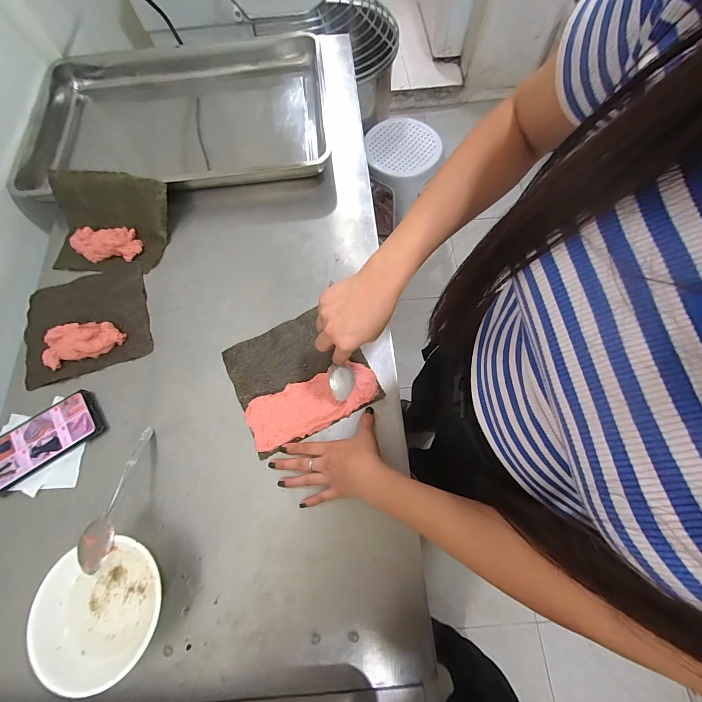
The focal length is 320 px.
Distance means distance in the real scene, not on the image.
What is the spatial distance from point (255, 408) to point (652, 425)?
0.429m

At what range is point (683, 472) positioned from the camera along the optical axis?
113mm

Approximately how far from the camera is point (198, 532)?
16.76 inches

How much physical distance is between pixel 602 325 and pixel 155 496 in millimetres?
532

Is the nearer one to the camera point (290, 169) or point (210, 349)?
point (210, 349)

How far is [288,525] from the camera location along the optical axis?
1.359 ft

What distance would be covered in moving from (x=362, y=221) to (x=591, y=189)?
1.581ft

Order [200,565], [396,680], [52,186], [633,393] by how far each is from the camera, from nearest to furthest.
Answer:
1. [633,393]
2. [396,680]
3. [200,565]
4. [52,186]

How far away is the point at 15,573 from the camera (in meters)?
0.418

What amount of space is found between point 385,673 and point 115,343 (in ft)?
1.898

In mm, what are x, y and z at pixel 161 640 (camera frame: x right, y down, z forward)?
(-227, 348, 383)

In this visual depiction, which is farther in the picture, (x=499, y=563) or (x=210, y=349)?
(x=210, y=349)

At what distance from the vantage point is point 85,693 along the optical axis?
1.080ft

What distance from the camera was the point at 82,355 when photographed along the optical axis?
49.7 centimetres

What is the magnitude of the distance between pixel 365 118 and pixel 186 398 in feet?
3.641

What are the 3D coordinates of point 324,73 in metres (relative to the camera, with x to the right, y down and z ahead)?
(-0.060, -0.631, 0.724)

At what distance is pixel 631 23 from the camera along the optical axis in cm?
17.3

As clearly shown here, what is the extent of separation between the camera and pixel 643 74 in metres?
0.136

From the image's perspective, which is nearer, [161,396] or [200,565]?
[200,565]

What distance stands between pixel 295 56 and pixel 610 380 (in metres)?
0.905

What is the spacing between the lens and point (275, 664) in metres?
0.368

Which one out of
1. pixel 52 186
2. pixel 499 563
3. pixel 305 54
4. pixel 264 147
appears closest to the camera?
pixel 499 563

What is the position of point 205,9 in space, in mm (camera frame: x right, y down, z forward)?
(-377, -881, 824)
